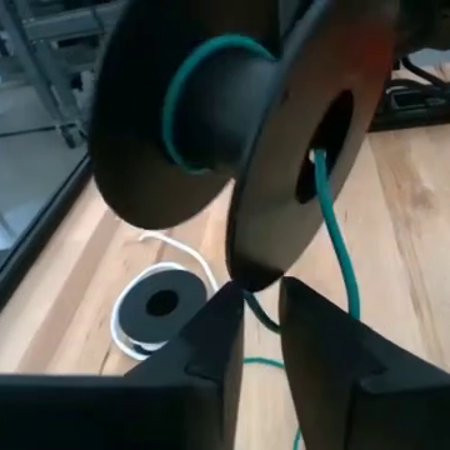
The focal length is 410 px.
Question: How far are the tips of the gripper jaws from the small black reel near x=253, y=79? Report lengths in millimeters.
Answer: 56 millimeters.

